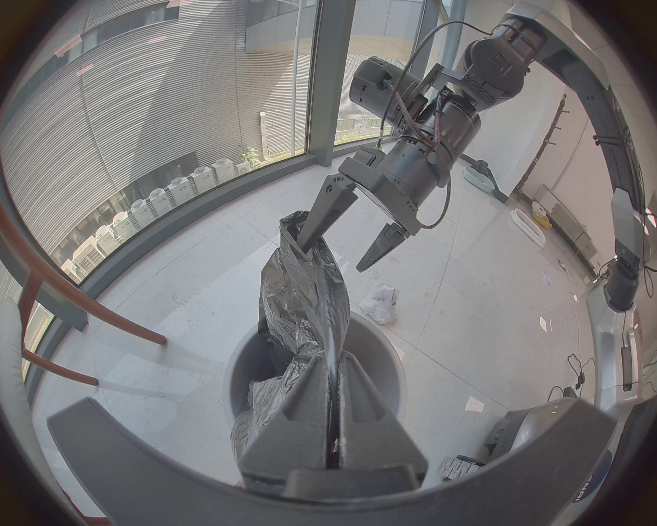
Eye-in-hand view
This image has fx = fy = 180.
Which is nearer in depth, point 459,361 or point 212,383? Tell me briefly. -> Point 212,383, I think.
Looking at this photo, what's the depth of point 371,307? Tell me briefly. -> Estimated at 47.3 centimeters.
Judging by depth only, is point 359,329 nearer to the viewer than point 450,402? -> yes
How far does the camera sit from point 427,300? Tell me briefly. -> Roughly 55.5 centimeters.
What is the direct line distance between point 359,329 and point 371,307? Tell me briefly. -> I'd say 25.0 centimeters.
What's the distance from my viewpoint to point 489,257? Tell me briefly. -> Approximately 71.7 centimeters.
